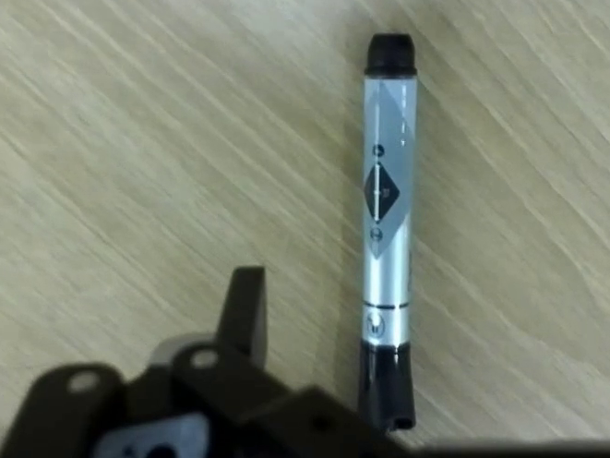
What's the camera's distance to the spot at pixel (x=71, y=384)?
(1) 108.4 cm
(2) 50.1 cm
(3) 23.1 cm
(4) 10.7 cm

(4)

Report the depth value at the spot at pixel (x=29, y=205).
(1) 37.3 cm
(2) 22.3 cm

(2)

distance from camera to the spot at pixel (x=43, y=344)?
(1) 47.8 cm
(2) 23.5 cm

(2)

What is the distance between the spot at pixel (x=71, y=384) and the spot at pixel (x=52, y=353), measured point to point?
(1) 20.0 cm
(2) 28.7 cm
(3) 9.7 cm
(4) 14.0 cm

(4)

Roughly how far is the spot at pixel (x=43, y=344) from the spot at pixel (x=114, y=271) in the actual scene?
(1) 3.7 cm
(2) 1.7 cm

(1)

